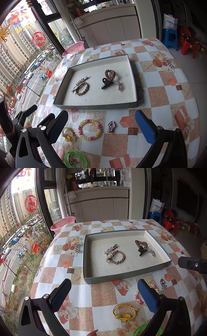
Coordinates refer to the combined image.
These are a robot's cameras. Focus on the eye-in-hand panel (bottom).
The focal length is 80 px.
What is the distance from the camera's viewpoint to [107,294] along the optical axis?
188mm

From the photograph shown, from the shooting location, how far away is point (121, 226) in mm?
443

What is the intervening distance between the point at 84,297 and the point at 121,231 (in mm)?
297

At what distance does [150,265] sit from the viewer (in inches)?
9.30

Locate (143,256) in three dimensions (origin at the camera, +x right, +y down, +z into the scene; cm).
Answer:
(14.1, -0.2, 26.7)

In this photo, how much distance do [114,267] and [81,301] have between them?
14.0 cm

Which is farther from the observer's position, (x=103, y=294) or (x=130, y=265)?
(x=130, y=265)

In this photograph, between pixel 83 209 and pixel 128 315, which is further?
pixel 83 209

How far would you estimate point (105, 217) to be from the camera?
1.436 meters

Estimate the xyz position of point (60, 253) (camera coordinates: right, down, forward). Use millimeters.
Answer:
(-186, -12, 298)

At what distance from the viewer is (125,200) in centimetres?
117.6

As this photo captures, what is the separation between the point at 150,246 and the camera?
30.3 cm

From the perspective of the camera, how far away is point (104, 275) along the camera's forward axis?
228 millimetres

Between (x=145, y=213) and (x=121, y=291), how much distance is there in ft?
5.240

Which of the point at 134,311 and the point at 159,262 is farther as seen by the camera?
the point at 159,262

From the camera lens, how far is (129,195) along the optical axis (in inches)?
42.16

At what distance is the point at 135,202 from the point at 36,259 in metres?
1.737
